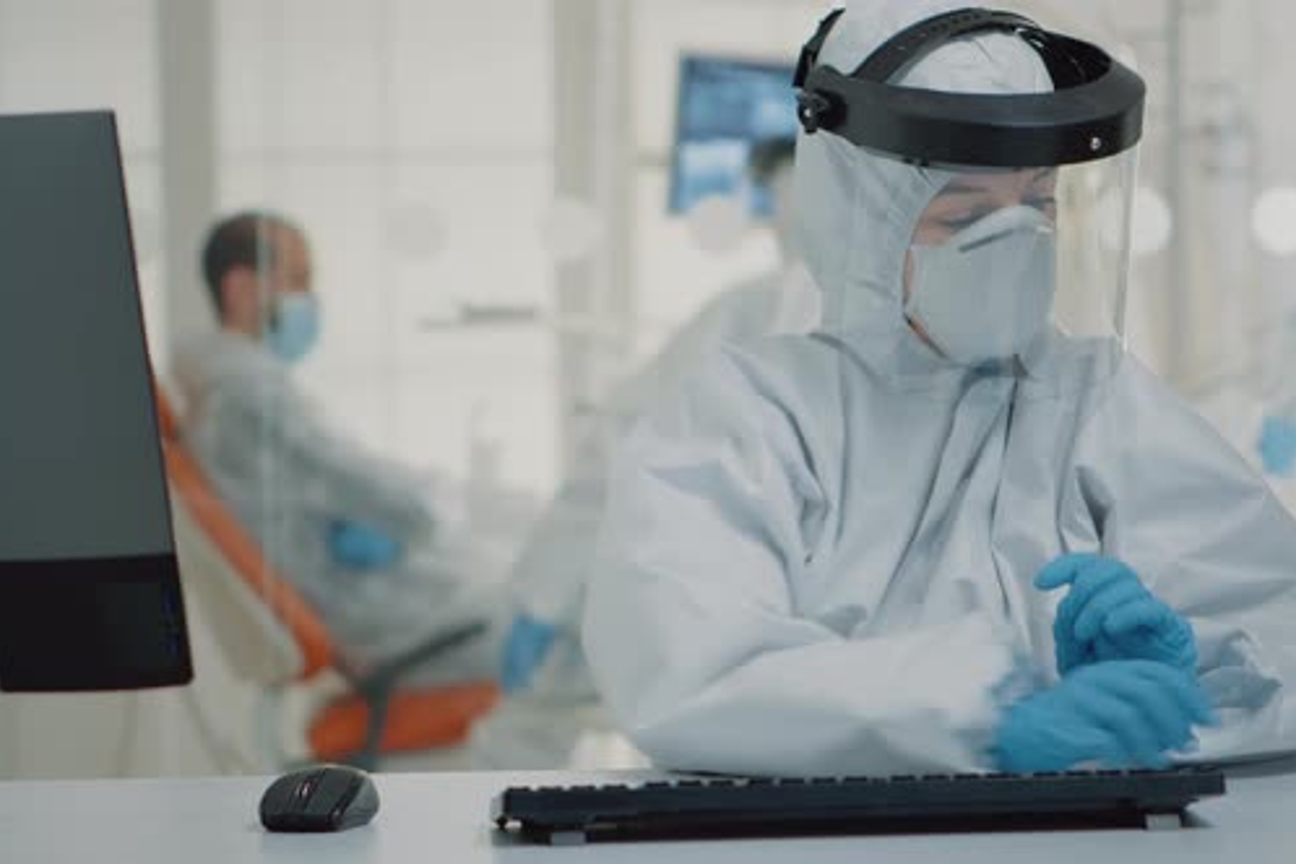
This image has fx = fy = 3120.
1. Report the depth value at the blue latex glove at pixel (1104, 719). Answer in cm. Round it.
Its depth is about 208 cm.
2. What's the length of the vector from the blue latex glove at pixel (1104, 719) to the computer mouse at pixel (318, 800), in cm? Round it.
Looks like 53 cm.
3. Give me the range from the camera to the computer mouse. Answer in cm. Round it.
The computer mouse sits about 193 cm away.
4. is the black keyboard nearer to camera compared to the surface at (839, 553)
(yes/no)
yes
